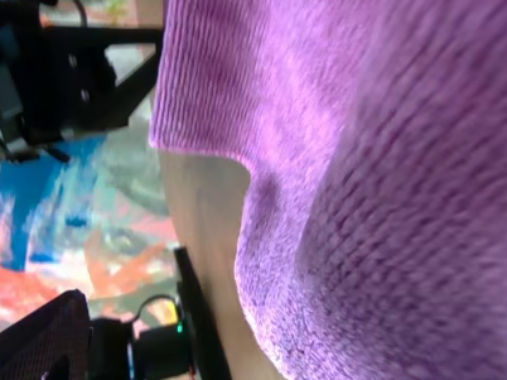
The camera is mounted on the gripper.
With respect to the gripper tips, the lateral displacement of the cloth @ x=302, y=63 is 2 centimetres to the right.
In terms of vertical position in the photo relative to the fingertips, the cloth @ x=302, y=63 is further up.
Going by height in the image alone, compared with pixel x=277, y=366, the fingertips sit higher.
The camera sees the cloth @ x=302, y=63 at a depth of 12 centimetres.
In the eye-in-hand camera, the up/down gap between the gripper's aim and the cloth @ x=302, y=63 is 5 centimetres up.
